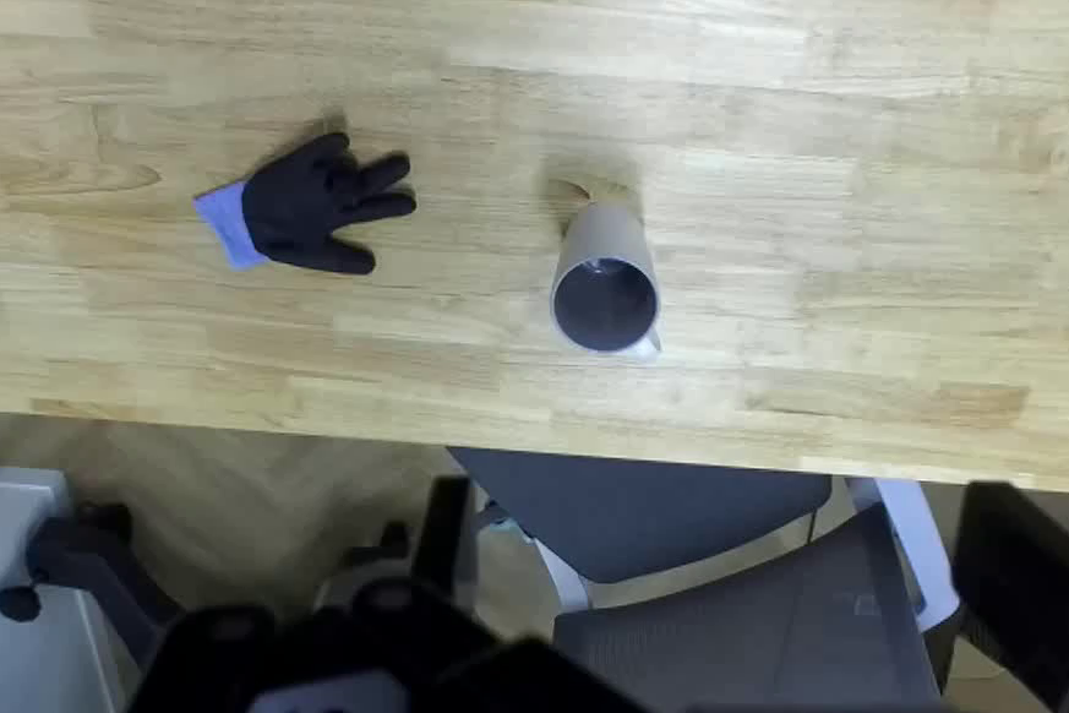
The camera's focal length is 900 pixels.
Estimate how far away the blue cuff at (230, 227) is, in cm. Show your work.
Physical size ≈ 7.1 cm
Edge pixels: (217, 190), (244, 268)
Size in pixels = √((244 − 217)² + (268 − 190)²) = 83 px
Distance from the camera = focal length × physical size ÷ size in pixels = 900 × 7.1 ÷ 83 = 77.0 cm
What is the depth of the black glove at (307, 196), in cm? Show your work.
Physical size ≈ 13.3 cm
Edge pixels: (245, 184), (400, 215)
Size in pixels = √((400 − 245)² + (215 − 184)²) = 158 px
Distance from the camera = focal length × physical size ÷ size in pixels = 900 × 13.3 ÷ 158 = 75.8 cm
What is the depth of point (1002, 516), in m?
0.145
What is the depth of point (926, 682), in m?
1.009
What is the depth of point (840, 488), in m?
1.429
